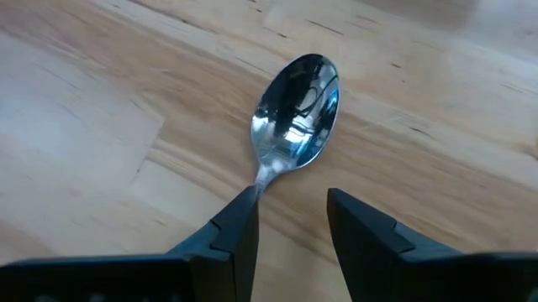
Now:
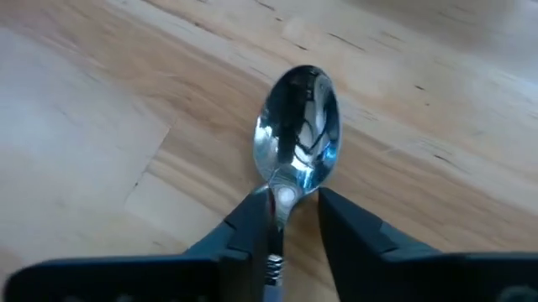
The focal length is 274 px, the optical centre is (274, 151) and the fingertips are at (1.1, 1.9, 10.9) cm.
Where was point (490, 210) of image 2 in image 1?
[466, 177]
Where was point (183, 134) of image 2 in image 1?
[177, 123]
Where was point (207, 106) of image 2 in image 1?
[197, 96]
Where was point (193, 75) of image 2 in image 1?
[184, 69]
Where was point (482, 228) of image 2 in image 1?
[459, 194]
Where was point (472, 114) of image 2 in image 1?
[446, 88]
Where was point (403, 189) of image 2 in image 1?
[383, 161]
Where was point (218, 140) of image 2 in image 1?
[209, 126]
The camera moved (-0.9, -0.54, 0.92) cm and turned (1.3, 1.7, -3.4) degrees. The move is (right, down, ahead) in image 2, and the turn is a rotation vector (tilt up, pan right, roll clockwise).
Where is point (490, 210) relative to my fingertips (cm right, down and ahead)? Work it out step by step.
In image 1: (466, 177)
Lens distortion: small
With the camera's turn undone = (466, 177) rotated by (-1.3, -1.7, 3.4) degrees = (453, 194)
Shift in x = 453 - 490 = -37 px
Pixels from centre = 453 - 274 = 179 px
Depth = (focal length * move right - pixels from centre * move ahead) / shift = (274 * (-0.9) - 179 * 0.92) / (-37) = (-246.6 - 164.68) / (-37) = -411.28 / (-37) = 11.1 cm
Right of the camera = (x - centre x) * depth / focal length = (490 - 274) * 11.1 / 274 = 8.8 cm
Down from the camera = (y - centre y) * depth / focal length = (210 - 151) * 11.1 / 274 = 2.4 cm
Offset = (right, down, depth) - fingertips = (8.8, 2.4, 11.1) - (1.1, 1.9, 10.9) = (7.7, 0.5, 0.2) cm
Would closing now pinch that exact spot? no
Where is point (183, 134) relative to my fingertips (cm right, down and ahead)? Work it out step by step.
In image 1: (177, 123)
Lens distortion: small
With the camera's turn undone = (177, 123) rotated by (-1.3, -1.7, 3.4) degrees = (170, 123)
Shift in x = 170 - 183 = -13 px
Pixels from centre = 170 - 274 = -104 px
Depth = (focal length * move right - pixels from centre * move ahead) / shift = (274 * (-0.9) - (-104) * 0.92) / (-13) = (-246.6 - (-95.68)) / (-13) = -150.92 / (-13) = 11.6 cm
Right of the camera = (x - centre x) * depth / focal length = (183 - 274) * 11.6 / 274 = -3.9 cm
Down from the camera = (y - centre y) * depth / focal length = (134 - 151) * 11.6 / 274 = -0.7 cm
Offset = (right, down, depth) - fingertips = (-3.9, -0.7, 11.6) - (1.1, 1.9, 10.9) = (-5.0, -2.6, 0.7) cm
Would closing now pinch that exact spot? no
